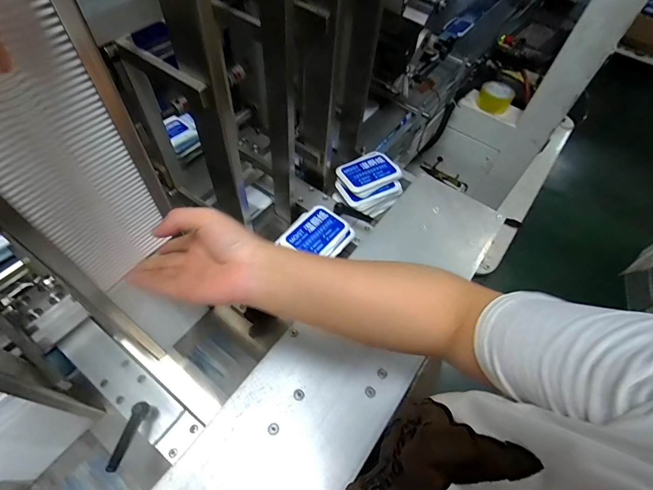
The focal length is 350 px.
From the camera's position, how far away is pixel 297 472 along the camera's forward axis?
1.376 feet

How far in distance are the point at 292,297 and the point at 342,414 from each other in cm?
23.4

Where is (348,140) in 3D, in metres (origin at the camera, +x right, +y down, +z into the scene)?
(0.046, -0.221, 0.749)

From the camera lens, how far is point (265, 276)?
0.300 metres

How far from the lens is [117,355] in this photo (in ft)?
1.554

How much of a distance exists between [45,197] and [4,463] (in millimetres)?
322

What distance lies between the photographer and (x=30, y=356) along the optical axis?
408 millimetres

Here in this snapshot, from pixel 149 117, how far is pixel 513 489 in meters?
0.503

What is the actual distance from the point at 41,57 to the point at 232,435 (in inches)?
16.29

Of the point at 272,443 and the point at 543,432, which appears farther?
the point at 272,443

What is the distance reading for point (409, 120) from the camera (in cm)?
87.2

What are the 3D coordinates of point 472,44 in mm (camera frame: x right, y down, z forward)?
(466, -638, 1129)

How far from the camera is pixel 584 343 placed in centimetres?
22.4

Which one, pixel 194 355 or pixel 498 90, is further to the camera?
pixel 498 90

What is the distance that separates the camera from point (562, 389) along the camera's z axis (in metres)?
0.222

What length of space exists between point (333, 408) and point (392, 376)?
9.0 cm

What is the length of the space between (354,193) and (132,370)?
17.21 inches

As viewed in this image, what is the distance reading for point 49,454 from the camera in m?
0.436

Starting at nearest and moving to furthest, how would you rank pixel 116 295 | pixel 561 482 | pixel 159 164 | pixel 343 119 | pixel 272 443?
pixel 561 482
pixel 116 295
pixel 272 443
pixel 159 164
pixel 343 119

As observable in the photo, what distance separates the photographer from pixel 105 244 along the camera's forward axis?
33.8cm

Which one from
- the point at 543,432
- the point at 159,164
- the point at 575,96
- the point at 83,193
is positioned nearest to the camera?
the point at 543,432

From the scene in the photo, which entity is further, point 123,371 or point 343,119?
point 343,119

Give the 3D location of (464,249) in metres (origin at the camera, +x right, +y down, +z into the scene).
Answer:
(0.238, 0.008, 0.611)
